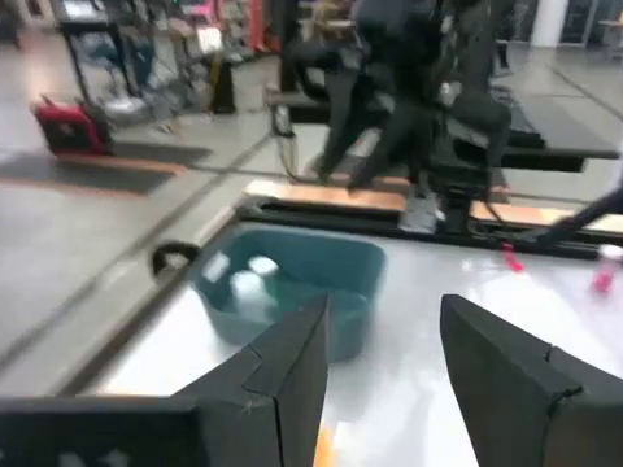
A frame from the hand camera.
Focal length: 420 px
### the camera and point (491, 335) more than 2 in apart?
Yes

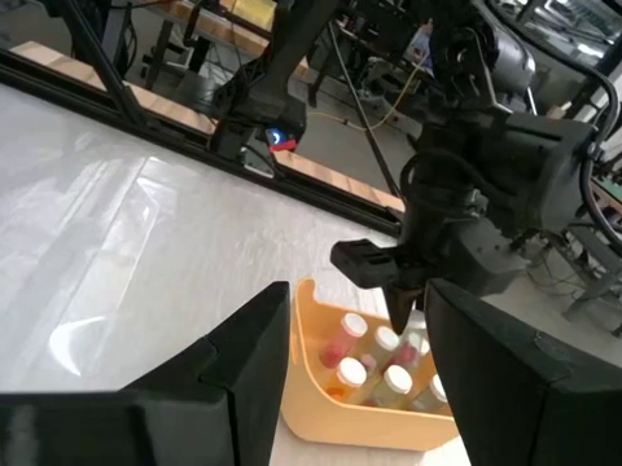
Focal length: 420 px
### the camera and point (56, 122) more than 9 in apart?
Yes

